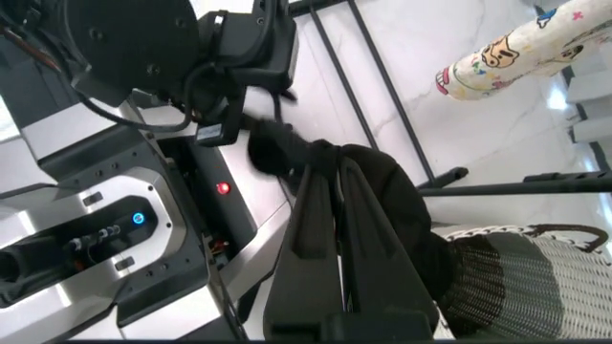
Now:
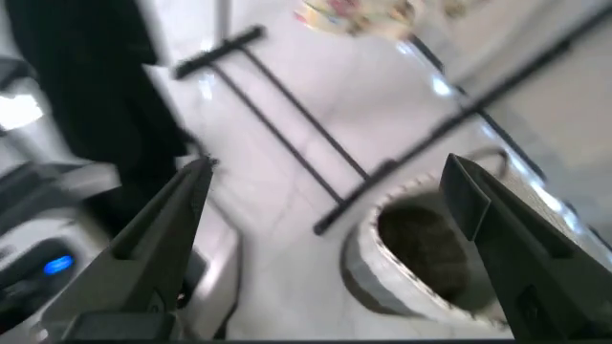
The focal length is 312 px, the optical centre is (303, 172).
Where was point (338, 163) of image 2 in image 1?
[408, 156]
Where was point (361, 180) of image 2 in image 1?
[427, 180]
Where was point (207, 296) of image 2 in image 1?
[247, 260]
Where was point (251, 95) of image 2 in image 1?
[341, 57]
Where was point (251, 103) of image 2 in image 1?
[339, 67]
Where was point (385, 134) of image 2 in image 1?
[470, 138]
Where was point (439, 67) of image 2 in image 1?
[567, 75]
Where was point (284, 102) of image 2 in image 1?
[373, 74]
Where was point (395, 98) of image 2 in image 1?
[497, 100]
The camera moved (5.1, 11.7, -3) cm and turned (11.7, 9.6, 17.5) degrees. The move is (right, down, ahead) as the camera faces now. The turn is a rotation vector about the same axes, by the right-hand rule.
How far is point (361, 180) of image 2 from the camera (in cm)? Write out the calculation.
Match in image 1: (427, 180)
Lens distortion: small
Without the rotation = (427, 180) rotated by (-11.7, -9.6, -17.5) degrees = (378, 213)
Parallax in y = 213 − 180 = 33 px
Pixels from centre = 213 − 172 = 41 px
Depth = (focal length × move down − pixels from centre × move ahead) ÷ parallax = (312 × 11.7 − 41 × (-3)) ÷ 33 = (3650.4 − (-123)) ÷ 33 = 3773.4 ÷ 33 = 114.3 cm
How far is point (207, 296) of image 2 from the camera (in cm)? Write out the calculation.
Match in image 1: (247, 260)
Lens distortion: small
Without the rotation = (247, 260) rotated by (-11.7, -9.6, -17.5) degrees = (228, 362)
Parallax in y = 362 − 296 = 66 px
Pixels from centre = 362 − 172 = 190 px
Depth = (focal length × move down − pixels from centre × move ahead) ÷ parallax = (312 × 11.7 − 190 × (-3)) ÷ 66 = (3650.4 − (-570)) ÷ 66 = 4220.4 ÷ 66 = 63.9 cm
